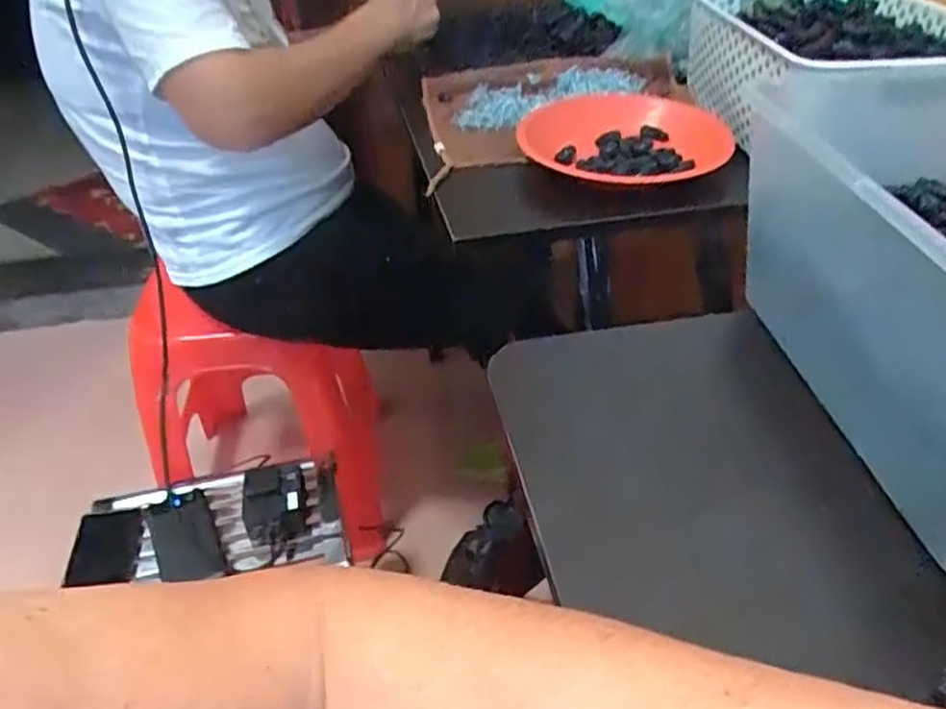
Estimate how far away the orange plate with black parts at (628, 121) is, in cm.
69.7
